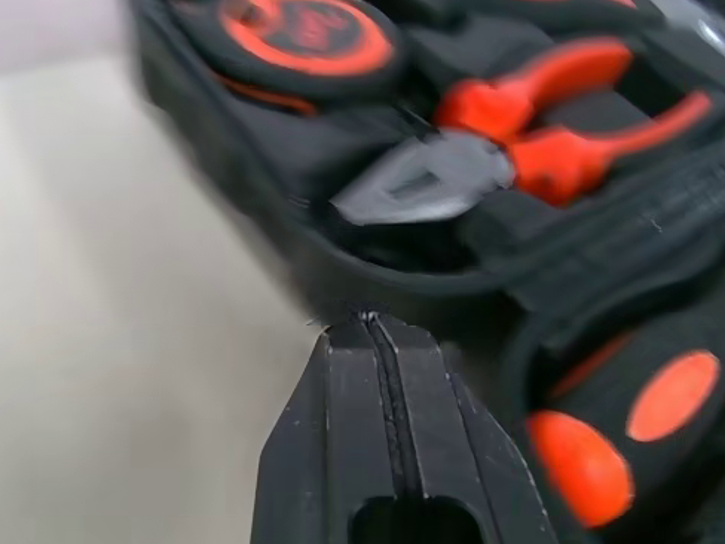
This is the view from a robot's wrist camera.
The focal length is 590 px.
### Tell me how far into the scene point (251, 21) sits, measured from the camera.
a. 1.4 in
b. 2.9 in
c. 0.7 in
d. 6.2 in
d.

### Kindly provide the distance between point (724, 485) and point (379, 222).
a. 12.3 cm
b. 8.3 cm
b.

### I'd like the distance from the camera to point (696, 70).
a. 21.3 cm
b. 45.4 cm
a.

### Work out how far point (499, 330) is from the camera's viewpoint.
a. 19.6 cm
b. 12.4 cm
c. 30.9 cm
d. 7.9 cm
b.

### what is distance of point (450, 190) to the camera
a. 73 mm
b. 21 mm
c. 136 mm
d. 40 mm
c.

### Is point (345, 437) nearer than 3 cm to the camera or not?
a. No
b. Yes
a.

